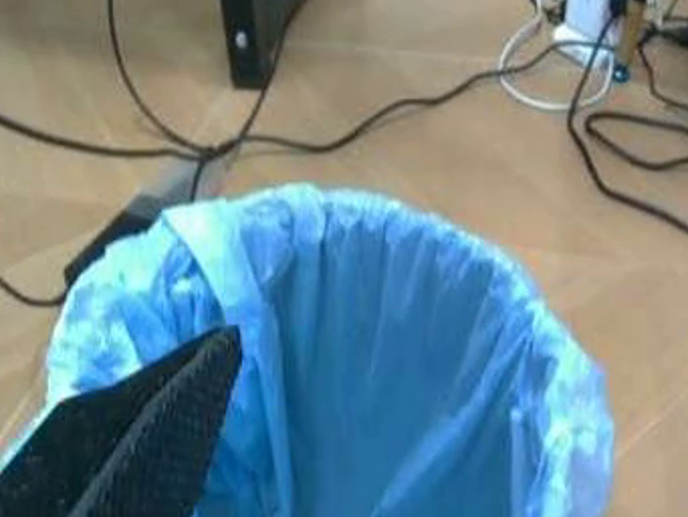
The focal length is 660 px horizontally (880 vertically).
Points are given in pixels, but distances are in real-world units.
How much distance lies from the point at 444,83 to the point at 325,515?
0.670 m

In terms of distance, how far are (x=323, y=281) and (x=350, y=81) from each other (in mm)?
685

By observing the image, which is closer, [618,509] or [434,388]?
[434,388]

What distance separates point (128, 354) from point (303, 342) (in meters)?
0.105

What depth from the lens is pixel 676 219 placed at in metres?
0.754

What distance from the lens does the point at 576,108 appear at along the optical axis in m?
0.935

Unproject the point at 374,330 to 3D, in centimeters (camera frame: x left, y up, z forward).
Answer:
(-2.0, -3.2, 39.1)

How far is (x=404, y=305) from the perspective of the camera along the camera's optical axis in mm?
375

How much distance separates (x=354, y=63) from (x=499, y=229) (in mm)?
401

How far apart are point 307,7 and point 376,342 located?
0.919 meters

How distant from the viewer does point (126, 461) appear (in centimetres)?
9.3

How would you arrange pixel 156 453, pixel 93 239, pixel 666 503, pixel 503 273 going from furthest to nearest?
pixel 93 239
pixel 666 503
pixel 503 273
pixel 156 453

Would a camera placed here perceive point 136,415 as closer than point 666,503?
Yes

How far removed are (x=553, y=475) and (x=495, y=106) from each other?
2.515 ft

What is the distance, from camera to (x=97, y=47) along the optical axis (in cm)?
117.7

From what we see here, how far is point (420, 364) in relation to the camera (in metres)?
0.383

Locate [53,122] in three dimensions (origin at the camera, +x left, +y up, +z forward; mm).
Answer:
(406, 141, 1021)

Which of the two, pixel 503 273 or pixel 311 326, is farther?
pixel 311 326

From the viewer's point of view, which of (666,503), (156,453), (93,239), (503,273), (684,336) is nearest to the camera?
(156,453)

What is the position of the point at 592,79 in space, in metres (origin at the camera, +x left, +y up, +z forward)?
(-0.390, 0.211, 0.996)

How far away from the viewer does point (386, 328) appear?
386 millimetres

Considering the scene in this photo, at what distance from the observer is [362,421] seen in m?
0.420

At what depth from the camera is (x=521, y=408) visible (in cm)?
30.0
